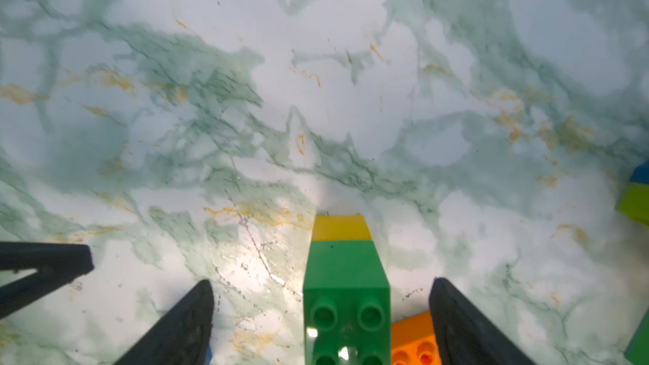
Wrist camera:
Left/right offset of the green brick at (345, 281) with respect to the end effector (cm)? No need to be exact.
For the green brick at (345, 281): 1 centimetre right.

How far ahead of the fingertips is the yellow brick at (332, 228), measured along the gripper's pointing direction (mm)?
50 millimetres along the approach axis.

